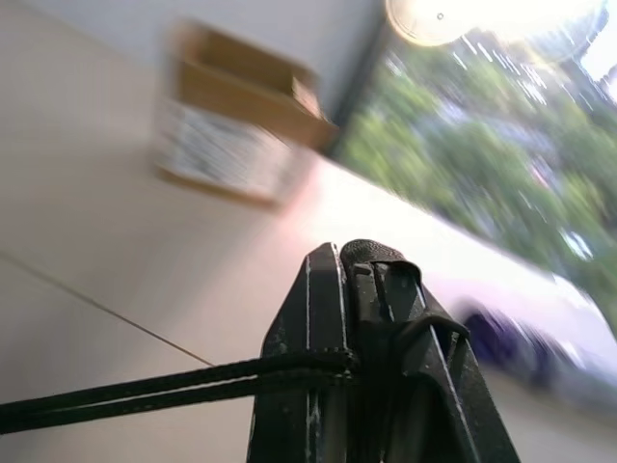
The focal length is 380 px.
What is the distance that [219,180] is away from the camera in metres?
0.385

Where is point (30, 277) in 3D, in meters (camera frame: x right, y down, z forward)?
(-0.181, 0.030, 0.250)

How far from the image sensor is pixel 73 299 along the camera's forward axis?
25.2cm

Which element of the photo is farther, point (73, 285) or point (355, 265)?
point (73, 285)

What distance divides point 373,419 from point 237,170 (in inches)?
13.28

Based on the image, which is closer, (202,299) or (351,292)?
(351,292)

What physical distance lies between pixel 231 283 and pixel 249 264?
3.0 cm

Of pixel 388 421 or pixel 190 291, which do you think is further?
pixel 190 291

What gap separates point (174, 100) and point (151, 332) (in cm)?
19.6

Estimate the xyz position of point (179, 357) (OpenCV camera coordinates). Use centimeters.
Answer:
(-8.3, 8.4, 25.4)

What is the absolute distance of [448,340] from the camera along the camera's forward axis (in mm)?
64

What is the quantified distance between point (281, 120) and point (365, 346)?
311mm

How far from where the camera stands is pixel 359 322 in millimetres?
66

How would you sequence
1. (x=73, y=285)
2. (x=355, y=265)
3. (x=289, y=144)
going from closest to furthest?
(x=355, y=265), (x=73, y=285), (x=289, y=144)

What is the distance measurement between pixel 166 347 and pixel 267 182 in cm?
19.1

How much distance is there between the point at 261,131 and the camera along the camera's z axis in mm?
353

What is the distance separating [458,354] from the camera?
2.44 inches

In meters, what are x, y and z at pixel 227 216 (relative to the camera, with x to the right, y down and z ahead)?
(-0.076, -0.015, 0.382)

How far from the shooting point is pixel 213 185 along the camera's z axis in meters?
0.388

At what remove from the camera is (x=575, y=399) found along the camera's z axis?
35.7cm

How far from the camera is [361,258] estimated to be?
0.080 m

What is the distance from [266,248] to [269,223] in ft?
0.127

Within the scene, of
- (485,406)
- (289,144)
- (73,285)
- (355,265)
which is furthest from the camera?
(289,144)
